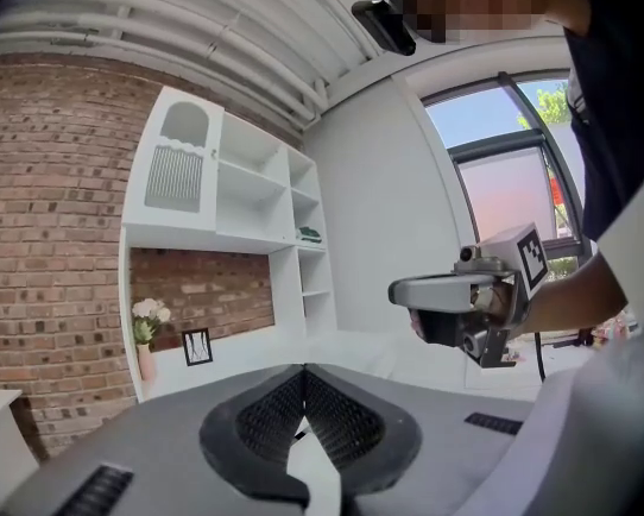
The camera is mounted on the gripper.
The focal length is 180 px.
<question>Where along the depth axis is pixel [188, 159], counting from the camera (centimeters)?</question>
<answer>53.6 centimeters</answer>
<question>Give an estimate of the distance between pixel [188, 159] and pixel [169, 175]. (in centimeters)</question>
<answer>10.7 centimeters</answer>
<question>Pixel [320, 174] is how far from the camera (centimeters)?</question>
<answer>163.0 centimeters</answer>
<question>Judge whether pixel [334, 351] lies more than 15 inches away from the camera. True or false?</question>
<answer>True</answer>
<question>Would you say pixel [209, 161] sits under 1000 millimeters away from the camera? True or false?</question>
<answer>True</answer>
